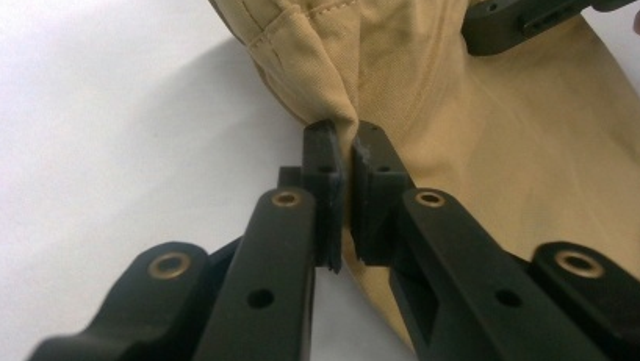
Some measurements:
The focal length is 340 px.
### How far is the point at (590, 38) from where the picture was taken?
A: 31 centimeters
B: 13 centimeters
C: 8 centimeters
D: 20 centimeters
D

### I need the actual distance from the point at (338, 246) to the point at (590, 38), not the on-screen one.
A: 39 centimeters
B: 22 centimeters
C: 12 centimeters
B

### what is distance of the point at (210, 308) to the camera
A: 12 centimeters
B: 25 centimeters
C: 6 centimeters
C

### Now determine: the point at (338, 246) or the point at (16, 102), which is farther from the camera?
A: the point at (338, 246)
B: the point at (16, 102)
B

